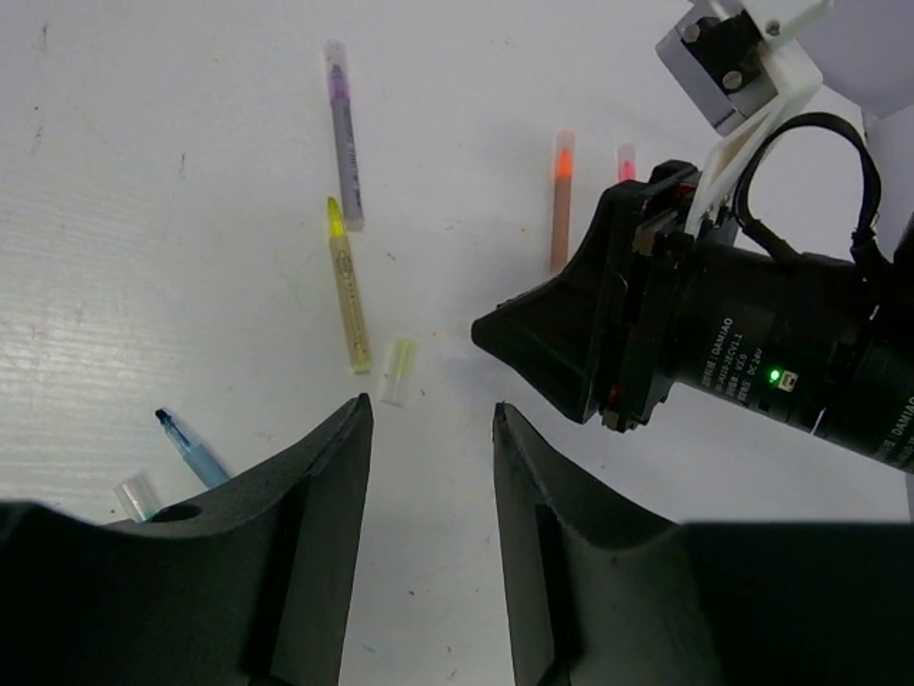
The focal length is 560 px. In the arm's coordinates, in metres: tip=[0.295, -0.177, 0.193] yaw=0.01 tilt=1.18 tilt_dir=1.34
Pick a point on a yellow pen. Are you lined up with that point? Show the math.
Yellow pen: at (350, 303)
Where the gripper would land if lowered straight down: (278, 444)
Error right in the image ≈ 0.033 m
Error up in the image ≈ 0.083 m
Image right, in the arm's axes = (cos(yaw), sin(yaw)) = (cos(0.01), sin(0.01)) = (1.000, 0.010)
Image up, in the arm's axes = (-sin(yaw), cos(yaw)) = (-0.010, 1.000)
Move = error right × image right + error up × image up = 0.033 × (1.000, 0.010) + 0.083 × (-0.010, 1.000) = (0.032, 0.083) m
Target = tip + move = (0.295, -0.177) + (0.032, 0.083) = (0.327, -0.094) m
Length of the move = √(0.032² + 0.083²) = 0.089 m
Lined up (within 0.02 m)? 0.089 ≥ 0.02, so no
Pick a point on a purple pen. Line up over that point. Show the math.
Purple pen: at (337, 82)
Where the gripper would land if lowered straight down: (278, 444)
Error right in the image ≈ 0.015 m
Error up in the image ≈ 0.226 m
Image right, in the arm's axes = (cos(yaw), sin(yaw)) = (cos(0.01), sin(0.01)) = (1.000, 0.010)
Image up, in the arm's axes = (-sin(yaw), cos(yaw)) = (-0.010, 1.000)
Move = error right × image right + error up × image up = 0.015 × (1.000, 0.010) + 0.226 × (-0.010, 1.000) = (0.013, 0.226) m
Target = tip + move = (0.295, -0.177) + (0.013, 0.226) = (0.308, 0.049) m
Length of the move = √(0.013² + 0.226²) = 0.226 m
Already lined up (within 0.02 m)? 0.226 ≥ 0.02, so no
